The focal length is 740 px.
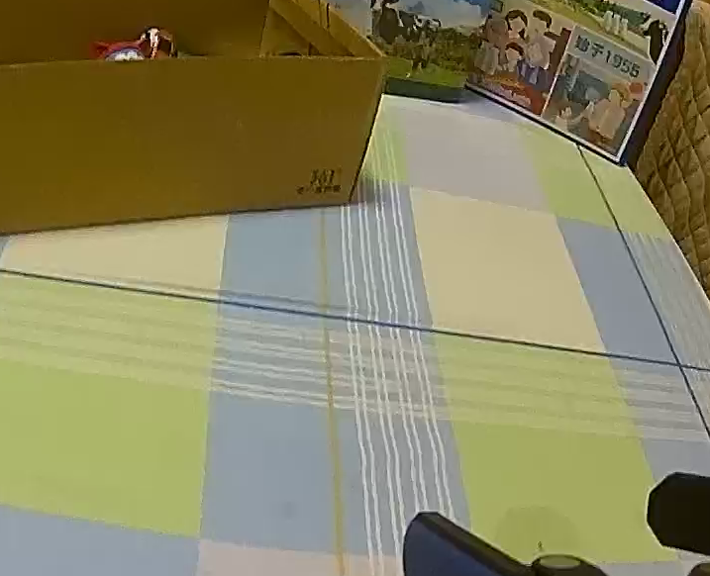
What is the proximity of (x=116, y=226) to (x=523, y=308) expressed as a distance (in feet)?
1.005

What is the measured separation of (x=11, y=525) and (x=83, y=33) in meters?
0.448

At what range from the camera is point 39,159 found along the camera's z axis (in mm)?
430

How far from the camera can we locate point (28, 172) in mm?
432

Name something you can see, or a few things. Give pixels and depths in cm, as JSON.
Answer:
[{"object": "cardboard box", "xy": [125, 145], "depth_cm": 45.2}, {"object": "counter", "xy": [87, 442], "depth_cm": 36.0}]

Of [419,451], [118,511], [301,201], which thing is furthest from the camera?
[301,201]

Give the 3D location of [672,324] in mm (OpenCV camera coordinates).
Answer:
(283, 26, 608)

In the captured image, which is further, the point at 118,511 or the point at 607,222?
the point at 607,222

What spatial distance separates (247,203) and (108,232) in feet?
0.344

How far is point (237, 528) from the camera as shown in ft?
1.148

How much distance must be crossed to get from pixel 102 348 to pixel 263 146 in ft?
0.605

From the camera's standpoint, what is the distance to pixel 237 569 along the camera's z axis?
0.333 metres

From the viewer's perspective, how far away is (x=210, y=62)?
1.446ft

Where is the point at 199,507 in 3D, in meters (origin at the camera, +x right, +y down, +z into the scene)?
(-0.076, 0.110, 0.352)

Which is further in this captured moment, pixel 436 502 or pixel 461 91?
pixel 461 91

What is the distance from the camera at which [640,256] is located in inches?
26.34

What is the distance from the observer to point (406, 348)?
1.592 ft

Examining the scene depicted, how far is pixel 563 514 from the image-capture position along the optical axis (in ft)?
1.360
